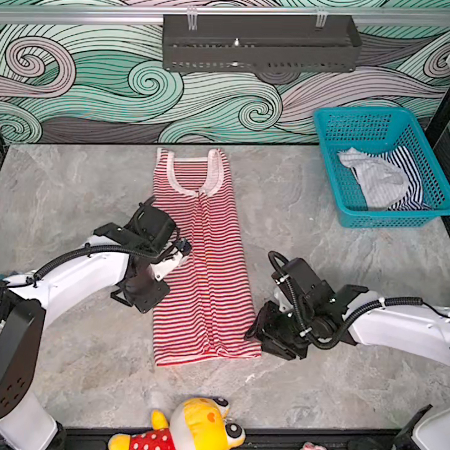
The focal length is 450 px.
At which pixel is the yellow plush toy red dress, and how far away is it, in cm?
(199, 432), 71.7 cm
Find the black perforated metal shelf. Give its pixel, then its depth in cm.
(320, 41), 97.0 cm
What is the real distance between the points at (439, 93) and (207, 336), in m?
0.85
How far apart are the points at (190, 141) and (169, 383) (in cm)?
65.0
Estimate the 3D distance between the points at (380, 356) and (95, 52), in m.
0.90
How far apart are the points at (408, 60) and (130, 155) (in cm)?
73.4
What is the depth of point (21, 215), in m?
1.09
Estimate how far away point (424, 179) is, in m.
1.07
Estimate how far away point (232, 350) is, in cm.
86.5
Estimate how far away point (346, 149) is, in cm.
119.6
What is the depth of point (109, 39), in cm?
103.4
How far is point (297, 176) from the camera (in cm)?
117.5
